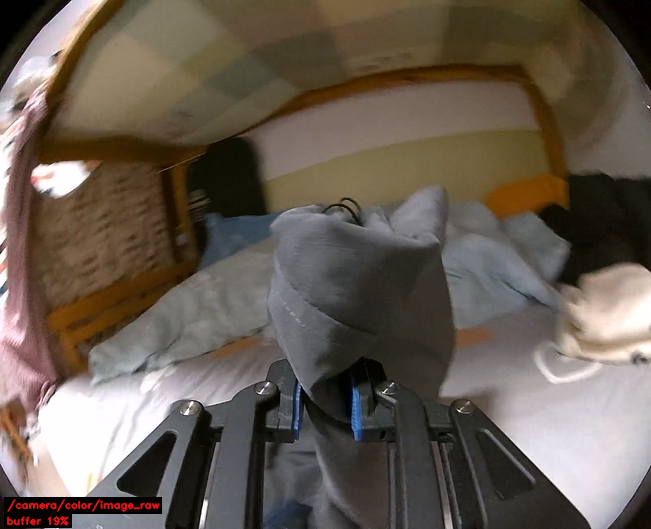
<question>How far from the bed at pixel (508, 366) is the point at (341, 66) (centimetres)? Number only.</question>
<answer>104.7</answer>
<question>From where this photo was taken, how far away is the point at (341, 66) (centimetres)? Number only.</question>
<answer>70.6</answer>
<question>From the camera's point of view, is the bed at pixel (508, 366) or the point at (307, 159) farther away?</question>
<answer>point at (307, 159)</answer>
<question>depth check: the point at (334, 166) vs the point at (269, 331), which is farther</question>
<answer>point at (334, 166)</answer>
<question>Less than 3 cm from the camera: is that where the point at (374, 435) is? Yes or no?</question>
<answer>No.</answer>
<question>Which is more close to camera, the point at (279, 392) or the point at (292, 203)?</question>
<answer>point at (279, 392)</answer>
